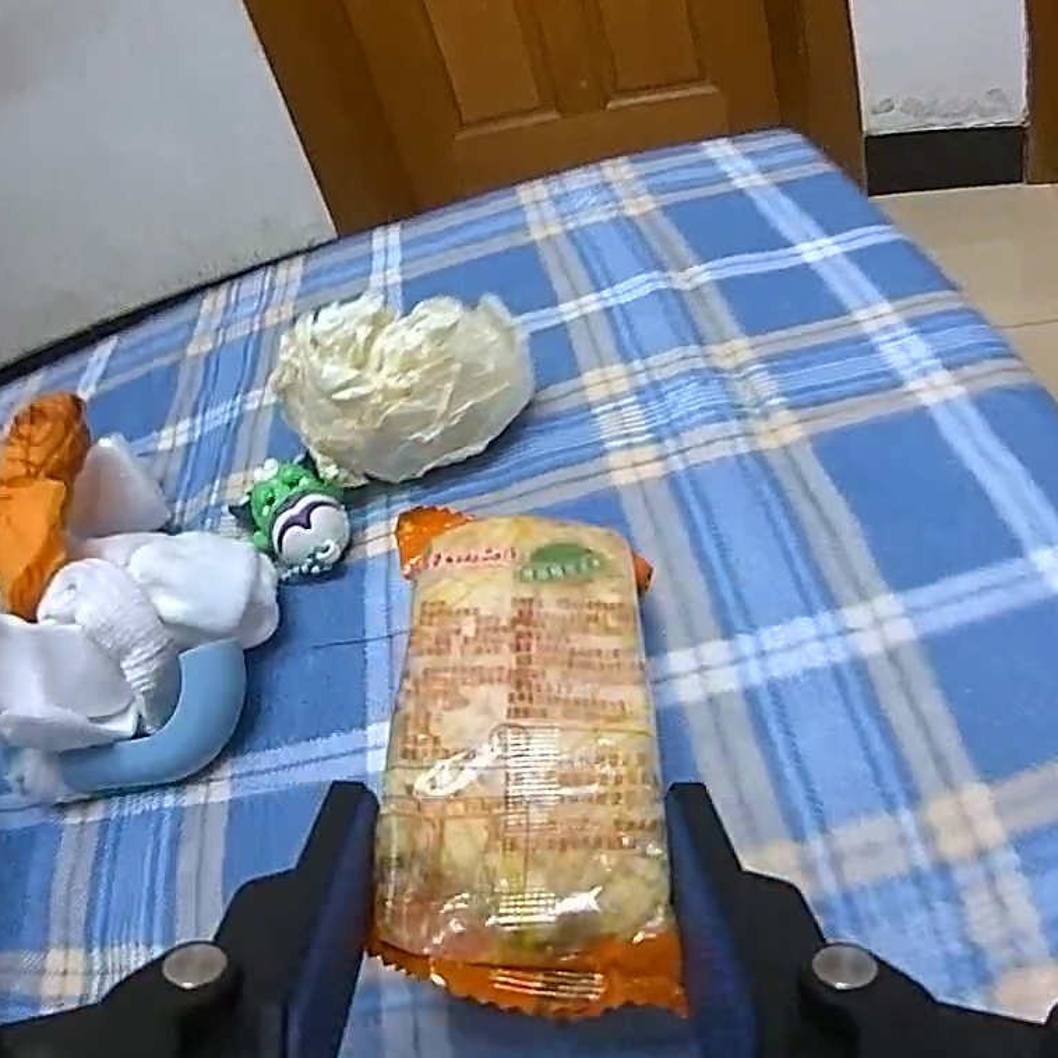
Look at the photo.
distance camera the white socks near 108,639
I need it in centimetres. -> 17.9
How wide must the gripper open to fit around the snack packet near 526,739 (centimetres)? -> 4.0
I want to know how far the snack packet near 526,739 is from the camera. I need it in centimetres. -> 11.9
Please estimate how far the small green toy near 303,521 lies from the white socks near 108,639. I need it in centimetres. -> 6.0
